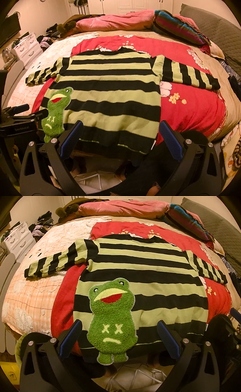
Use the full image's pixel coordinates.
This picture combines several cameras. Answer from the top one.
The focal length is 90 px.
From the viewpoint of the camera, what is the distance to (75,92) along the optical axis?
11.66 inches

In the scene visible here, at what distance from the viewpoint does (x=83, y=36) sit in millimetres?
727

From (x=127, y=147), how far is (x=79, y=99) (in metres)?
0.202

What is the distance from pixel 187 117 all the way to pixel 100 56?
0.451 meters

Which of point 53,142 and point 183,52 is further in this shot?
point 183,52

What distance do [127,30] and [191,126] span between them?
94.7cm

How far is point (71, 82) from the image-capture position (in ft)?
1.059

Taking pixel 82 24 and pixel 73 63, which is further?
pixel 82 24

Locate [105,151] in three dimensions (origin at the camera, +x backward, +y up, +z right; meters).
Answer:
(-0.206, -0.143, -0.038)

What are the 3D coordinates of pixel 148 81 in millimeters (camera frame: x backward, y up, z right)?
(-291, 47, 92)

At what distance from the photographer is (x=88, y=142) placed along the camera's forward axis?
21.1cm

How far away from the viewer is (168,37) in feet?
2.146

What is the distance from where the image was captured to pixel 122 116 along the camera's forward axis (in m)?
0.229

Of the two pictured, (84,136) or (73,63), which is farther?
(73,63)

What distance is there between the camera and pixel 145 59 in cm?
38.2

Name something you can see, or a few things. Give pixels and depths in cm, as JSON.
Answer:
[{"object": "red blanket", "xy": [195, 111], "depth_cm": 21.5}]

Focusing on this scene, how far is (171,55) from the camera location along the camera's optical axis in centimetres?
42.8

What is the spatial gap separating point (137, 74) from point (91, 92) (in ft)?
0.570
